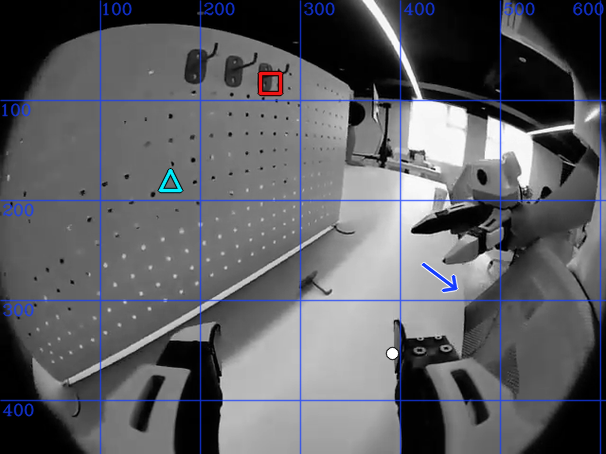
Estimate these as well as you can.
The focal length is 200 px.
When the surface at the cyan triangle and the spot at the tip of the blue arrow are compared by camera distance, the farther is the spot at the tip of the blue arrow.
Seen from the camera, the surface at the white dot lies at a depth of 0.205 m.
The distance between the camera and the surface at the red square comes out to 0.222 m.
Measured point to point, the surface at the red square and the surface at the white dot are 0.398 m apart.
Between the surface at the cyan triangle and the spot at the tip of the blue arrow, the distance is 0.493 m.
